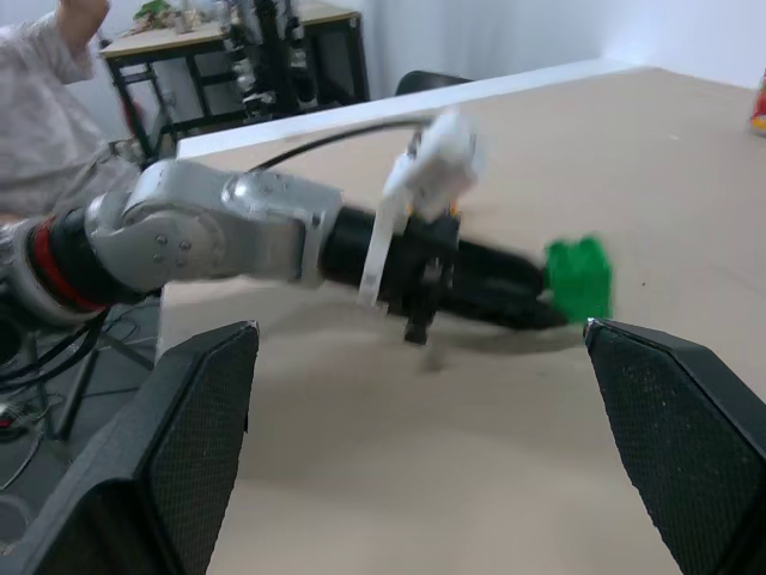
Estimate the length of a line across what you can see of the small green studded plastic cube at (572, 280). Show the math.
True size ≈ 3.3 cm
Opposite edges: (549, 284), (612, 275)
Size in pixels = sqrt((612 - 549)^2 + (284 - 275)^2) = 64 px
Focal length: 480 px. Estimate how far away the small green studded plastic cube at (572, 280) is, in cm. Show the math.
Depth = focal length * true size / size in pixels = 480 * 3.3 / 64 = 24.8 cm
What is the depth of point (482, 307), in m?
0.27
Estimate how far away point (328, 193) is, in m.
0.27
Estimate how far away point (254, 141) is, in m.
0.71
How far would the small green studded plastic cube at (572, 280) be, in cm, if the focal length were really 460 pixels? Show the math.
Depth = focal length * true size / size in pixels = 460 * 3.3 / 64 = 23.7 cm
